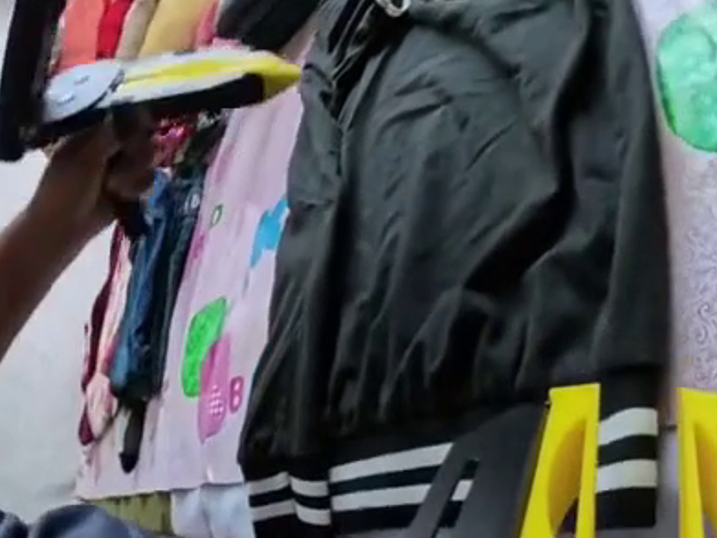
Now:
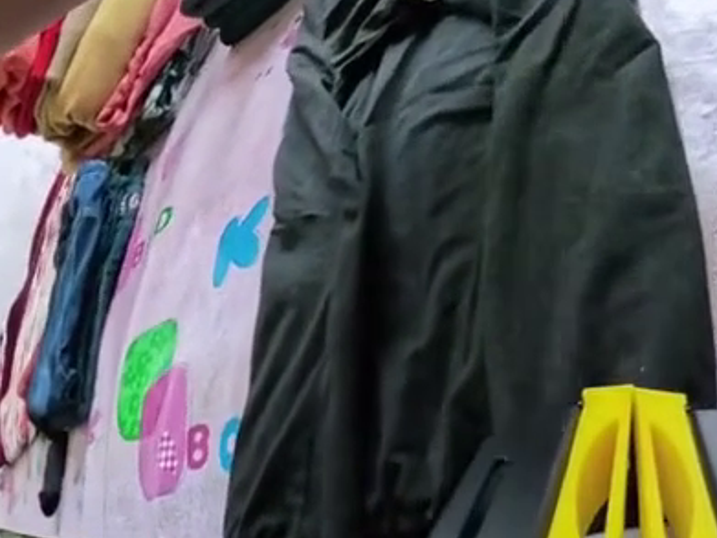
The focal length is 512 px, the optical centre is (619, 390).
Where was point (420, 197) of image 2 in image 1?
[380, 184]
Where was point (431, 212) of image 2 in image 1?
[385, 195]
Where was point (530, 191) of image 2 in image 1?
[441, 172]
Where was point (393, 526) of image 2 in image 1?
[338, 430]
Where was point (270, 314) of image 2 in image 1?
[280, 284]
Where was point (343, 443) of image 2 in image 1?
[311, 372]
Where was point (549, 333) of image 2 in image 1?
[435, 279]
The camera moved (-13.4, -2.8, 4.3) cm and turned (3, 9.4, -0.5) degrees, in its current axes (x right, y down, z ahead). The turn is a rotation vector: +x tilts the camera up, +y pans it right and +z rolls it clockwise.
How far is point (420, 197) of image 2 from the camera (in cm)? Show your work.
In image 1: (380, 184)
Lens distortion: too large to triangulate
Estimated depth ≈ 32.7 cm
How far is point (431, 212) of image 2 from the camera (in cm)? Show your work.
In image 1: (385, 195)
Lens distortion: too large to triangulate
Estimated depth ≈ 31.9 cm
